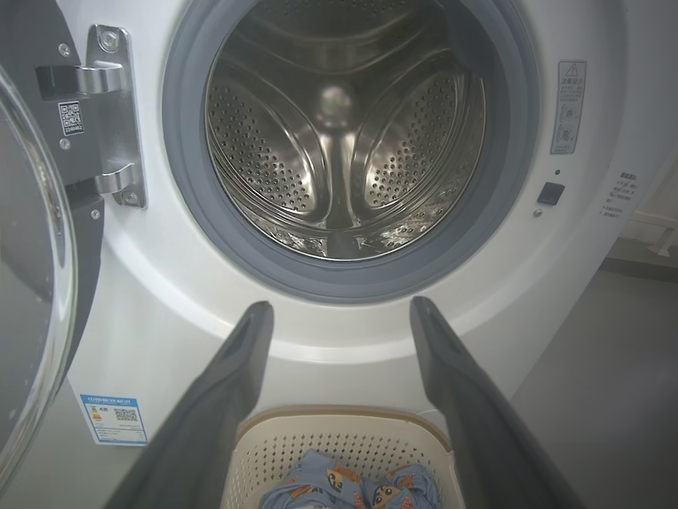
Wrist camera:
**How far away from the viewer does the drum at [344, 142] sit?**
approx. 25.7 in

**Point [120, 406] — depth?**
approx. 17.0 in

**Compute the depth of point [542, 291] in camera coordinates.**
approx. 15.5 in

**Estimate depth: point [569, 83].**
approx. 11.8 in

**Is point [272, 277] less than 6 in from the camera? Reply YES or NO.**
NO

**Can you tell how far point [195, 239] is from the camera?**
approx. 13.7 in

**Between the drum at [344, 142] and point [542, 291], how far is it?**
approx. 16.8 in

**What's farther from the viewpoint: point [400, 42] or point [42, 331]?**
point [400, 42]

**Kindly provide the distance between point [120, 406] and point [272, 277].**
approx. 10.6 in

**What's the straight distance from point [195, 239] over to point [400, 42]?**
approx. 18.6 in

